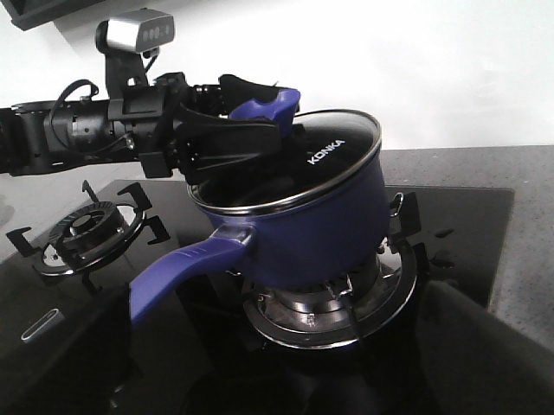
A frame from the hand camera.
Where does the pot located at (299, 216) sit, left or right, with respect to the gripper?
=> right
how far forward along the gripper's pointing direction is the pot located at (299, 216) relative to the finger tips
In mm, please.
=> 186 millimetres
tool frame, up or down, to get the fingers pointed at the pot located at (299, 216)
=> down
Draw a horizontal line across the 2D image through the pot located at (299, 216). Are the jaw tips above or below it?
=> below
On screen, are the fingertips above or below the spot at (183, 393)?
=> above
